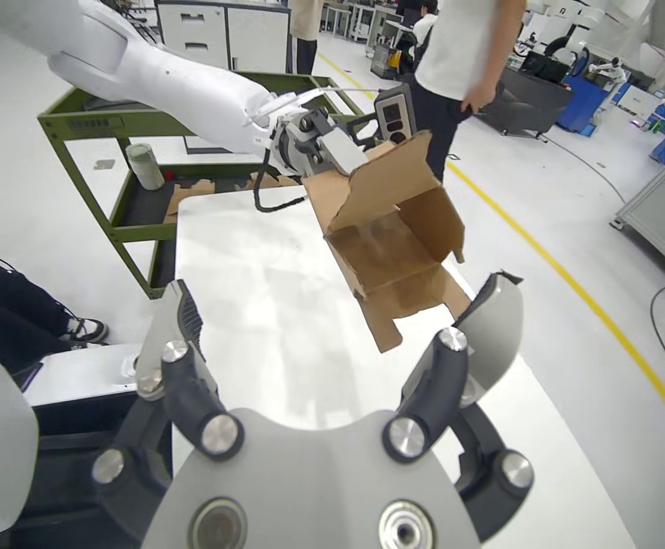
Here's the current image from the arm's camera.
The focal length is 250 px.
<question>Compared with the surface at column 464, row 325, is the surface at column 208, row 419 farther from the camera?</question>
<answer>no</answer>
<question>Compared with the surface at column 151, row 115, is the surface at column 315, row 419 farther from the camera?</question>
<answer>no</answer>
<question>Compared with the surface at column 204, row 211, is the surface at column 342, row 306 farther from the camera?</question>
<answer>no</answer>
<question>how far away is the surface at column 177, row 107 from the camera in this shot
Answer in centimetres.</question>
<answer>~32.3 cm</answer>
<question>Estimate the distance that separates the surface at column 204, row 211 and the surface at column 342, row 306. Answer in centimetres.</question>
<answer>~40.1 cm</answer>
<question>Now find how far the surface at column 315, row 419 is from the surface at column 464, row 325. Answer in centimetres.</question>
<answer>~35.7 cm</answer>
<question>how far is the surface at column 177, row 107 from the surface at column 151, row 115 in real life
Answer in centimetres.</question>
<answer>~25.3 cm</answer>
